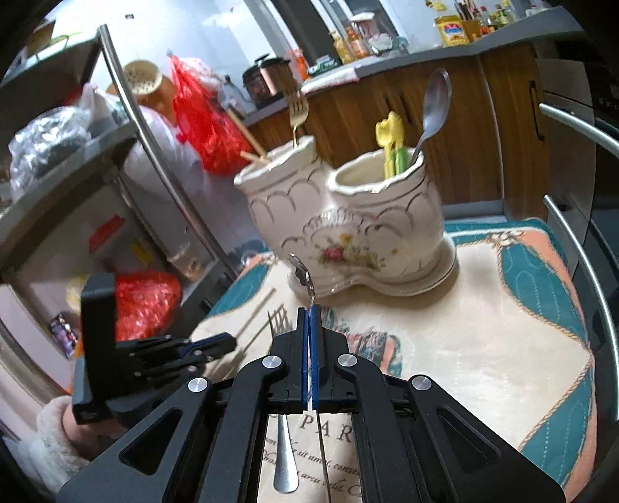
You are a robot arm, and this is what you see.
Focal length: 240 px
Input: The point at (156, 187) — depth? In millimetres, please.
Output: Around 627 mm.
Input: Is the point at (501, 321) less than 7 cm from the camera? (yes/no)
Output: No.
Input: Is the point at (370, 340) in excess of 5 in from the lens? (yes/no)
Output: Yes.
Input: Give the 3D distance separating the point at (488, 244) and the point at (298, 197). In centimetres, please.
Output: Around 20.0 cm.
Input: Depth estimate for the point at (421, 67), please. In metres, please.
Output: Around 0.609 m.
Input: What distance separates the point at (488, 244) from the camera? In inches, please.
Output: Around 7.9 in.
